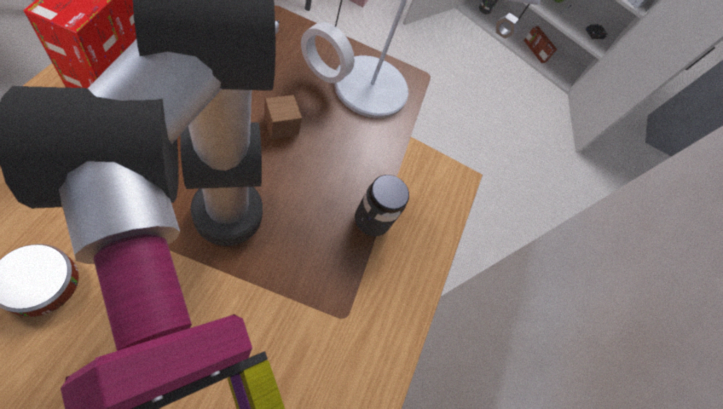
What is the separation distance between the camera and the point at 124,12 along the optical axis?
0.536 metres

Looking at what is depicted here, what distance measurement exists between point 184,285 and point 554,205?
170.4 cm

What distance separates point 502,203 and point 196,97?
168.3cm

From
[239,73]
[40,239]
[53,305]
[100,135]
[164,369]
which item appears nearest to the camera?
[164,369]

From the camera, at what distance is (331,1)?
6.884 feet

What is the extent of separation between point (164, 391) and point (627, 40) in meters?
2.260

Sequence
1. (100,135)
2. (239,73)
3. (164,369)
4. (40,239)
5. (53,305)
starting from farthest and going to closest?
(40,239) > (53,305) > (239,73) > (100,135) > (164,369)

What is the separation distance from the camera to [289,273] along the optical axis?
0.612 m

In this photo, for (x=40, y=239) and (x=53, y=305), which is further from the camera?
(x=40, y=239)

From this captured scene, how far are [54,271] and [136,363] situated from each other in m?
0.398

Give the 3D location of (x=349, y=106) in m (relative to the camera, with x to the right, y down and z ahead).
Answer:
(-0.023, -0.181, 0.771)

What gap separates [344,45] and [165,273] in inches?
21.19

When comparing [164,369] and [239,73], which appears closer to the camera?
[164,369]

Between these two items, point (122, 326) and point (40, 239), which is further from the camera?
point (40, 239)

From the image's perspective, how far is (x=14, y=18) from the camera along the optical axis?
1612 mm

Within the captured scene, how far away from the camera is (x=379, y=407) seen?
1.842 feet

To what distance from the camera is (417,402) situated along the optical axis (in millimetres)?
1065

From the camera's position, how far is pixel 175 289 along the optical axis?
0.247 metres

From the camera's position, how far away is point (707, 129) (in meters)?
2.016

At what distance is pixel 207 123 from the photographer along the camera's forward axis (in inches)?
13.97

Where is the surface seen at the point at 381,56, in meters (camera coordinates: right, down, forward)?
(0.035, -0.262, 0.736)

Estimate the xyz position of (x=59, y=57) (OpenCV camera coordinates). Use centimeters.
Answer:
(-38.1, -18.5, 52.4)

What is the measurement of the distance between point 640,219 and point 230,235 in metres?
0.589
